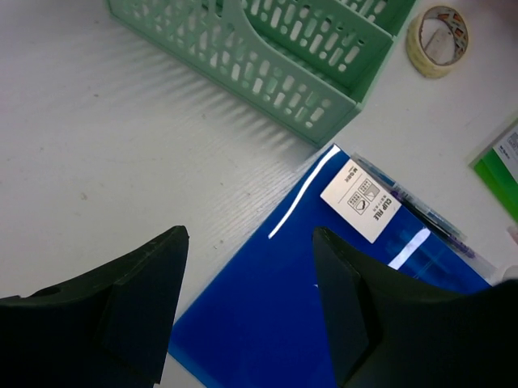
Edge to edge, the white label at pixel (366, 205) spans 6.9 cm.
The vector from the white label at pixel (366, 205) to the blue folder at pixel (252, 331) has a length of 15.8 cm.
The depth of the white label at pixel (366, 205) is 30.8 cm.
